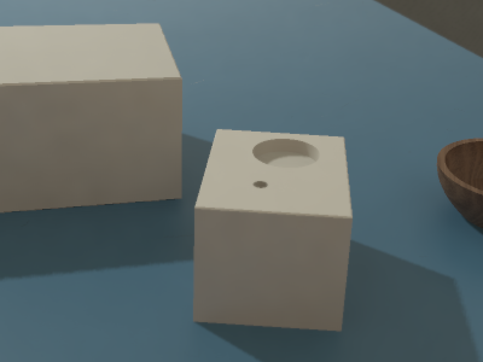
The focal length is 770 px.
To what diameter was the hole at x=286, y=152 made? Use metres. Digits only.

0.03

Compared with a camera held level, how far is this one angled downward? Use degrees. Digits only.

28

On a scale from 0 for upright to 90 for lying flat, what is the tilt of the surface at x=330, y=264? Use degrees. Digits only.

0

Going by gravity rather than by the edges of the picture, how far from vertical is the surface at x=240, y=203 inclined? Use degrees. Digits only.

89

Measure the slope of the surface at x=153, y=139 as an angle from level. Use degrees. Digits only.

90

